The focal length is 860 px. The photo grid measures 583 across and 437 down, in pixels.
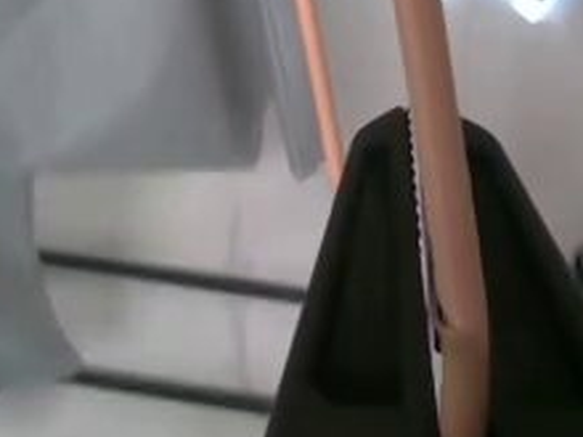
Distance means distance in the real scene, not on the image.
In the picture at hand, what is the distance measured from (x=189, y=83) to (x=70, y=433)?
0.648 m

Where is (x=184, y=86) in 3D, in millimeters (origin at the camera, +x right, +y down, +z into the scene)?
(-72, -92, 586)

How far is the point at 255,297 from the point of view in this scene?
1130mm

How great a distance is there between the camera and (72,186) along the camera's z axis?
118.1 centimetres

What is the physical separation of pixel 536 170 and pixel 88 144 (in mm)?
762

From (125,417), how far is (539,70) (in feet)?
2.449

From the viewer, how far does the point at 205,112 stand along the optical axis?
636 mm

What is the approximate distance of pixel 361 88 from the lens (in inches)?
47.86

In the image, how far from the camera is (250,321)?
112.2 cm

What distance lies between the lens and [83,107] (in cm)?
54.2

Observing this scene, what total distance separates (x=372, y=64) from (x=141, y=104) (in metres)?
0.705

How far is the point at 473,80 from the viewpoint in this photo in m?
1.212

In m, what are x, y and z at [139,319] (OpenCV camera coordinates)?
(-0.193, 0.127, 1.127)

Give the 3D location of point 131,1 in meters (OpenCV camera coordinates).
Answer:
(-0.090, -0.124, 0.484)

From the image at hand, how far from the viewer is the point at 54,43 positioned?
1.601 ft

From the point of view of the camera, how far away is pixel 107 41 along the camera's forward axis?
1.657 ft
